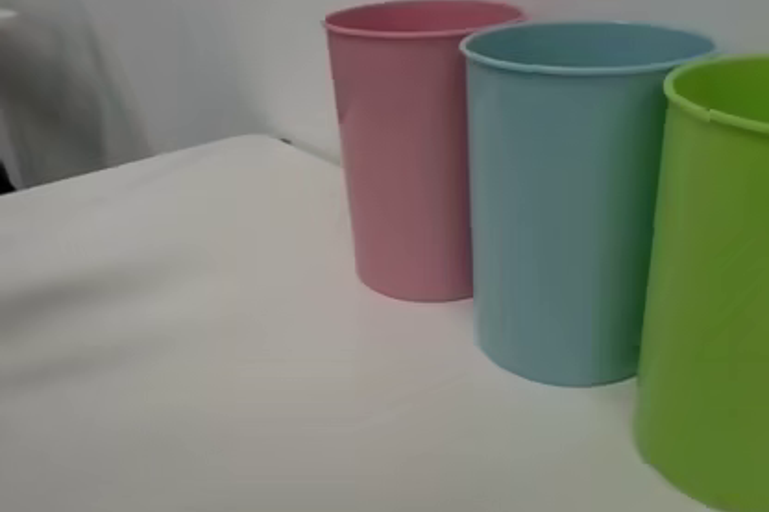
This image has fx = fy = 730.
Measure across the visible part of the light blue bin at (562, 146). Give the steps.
True size ≈ 26.6 cm
Opposite edges: (587, 23), (587, 385)
Apparent size = 385 - 23 = 362 px
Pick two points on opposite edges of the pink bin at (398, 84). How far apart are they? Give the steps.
True size ≈ 26.4 cm
Opposite edges: (423, 0), (423, 300)
Apparent size = 300 - 0 = 300 px
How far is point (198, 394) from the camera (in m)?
0.536
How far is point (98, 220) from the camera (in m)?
0.822
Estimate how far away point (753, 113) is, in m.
0.424
